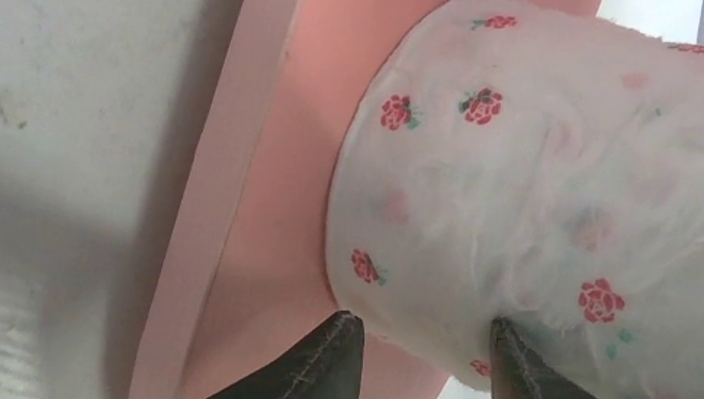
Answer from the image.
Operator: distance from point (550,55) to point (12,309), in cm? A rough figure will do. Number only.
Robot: 13
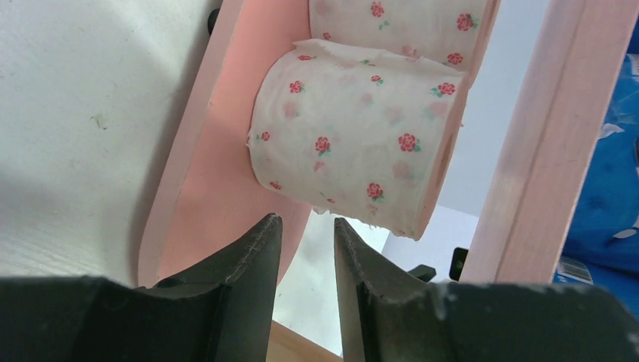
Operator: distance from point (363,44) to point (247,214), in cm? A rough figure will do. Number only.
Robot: 14
